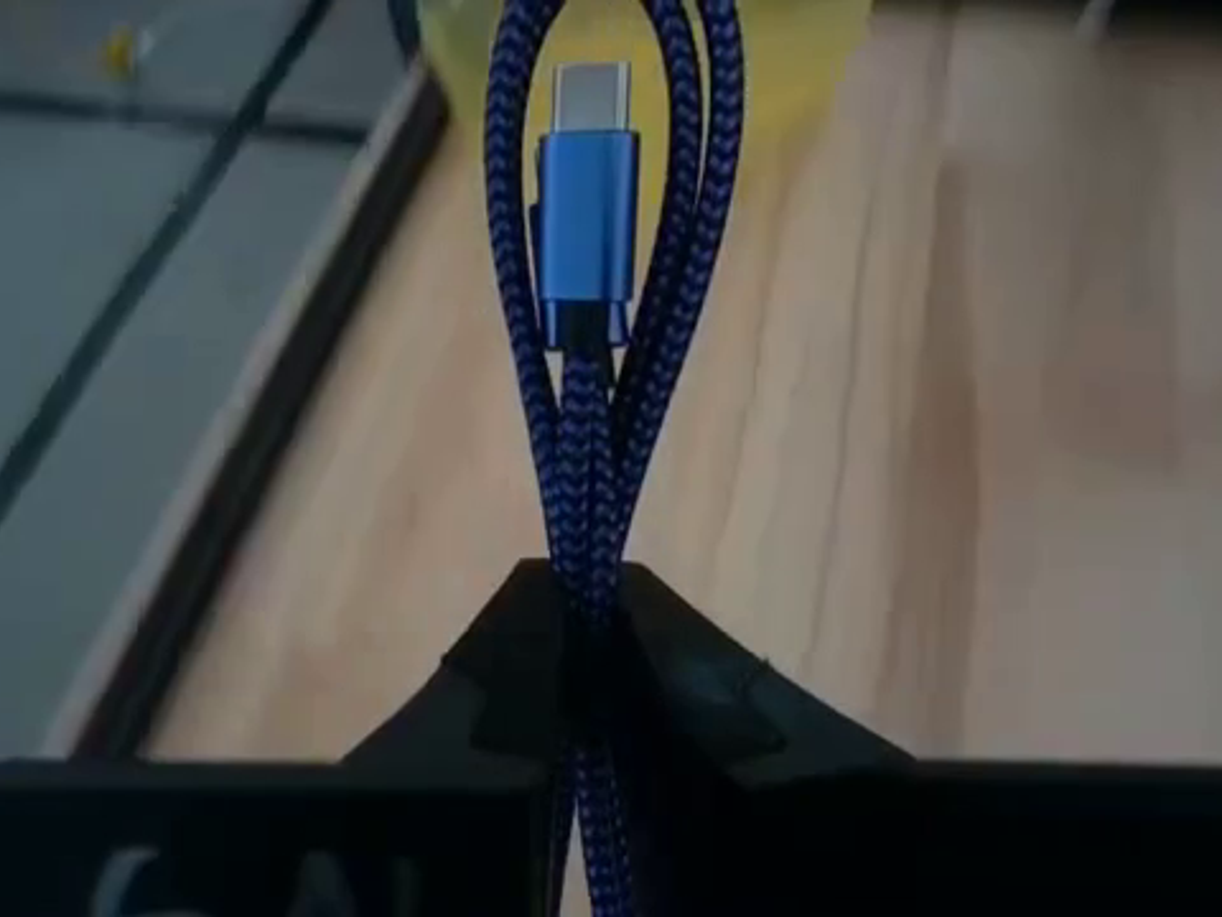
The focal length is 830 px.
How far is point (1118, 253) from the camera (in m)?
0.347
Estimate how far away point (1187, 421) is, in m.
0.307
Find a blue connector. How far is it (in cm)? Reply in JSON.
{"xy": [584, 189], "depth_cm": 9.0}
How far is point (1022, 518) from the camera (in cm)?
30.1
